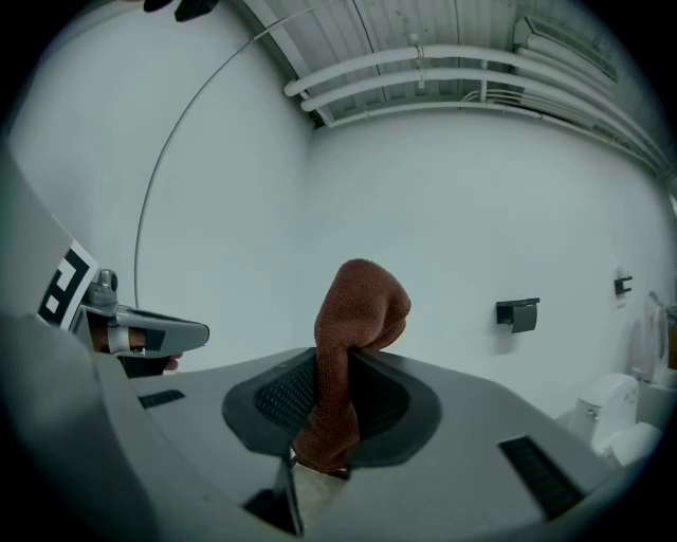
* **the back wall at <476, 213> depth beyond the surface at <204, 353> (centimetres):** 21
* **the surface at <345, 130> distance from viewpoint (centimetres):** 105
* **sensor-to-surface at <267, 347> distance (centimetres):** 68
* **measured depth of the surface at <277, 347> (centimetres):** 74
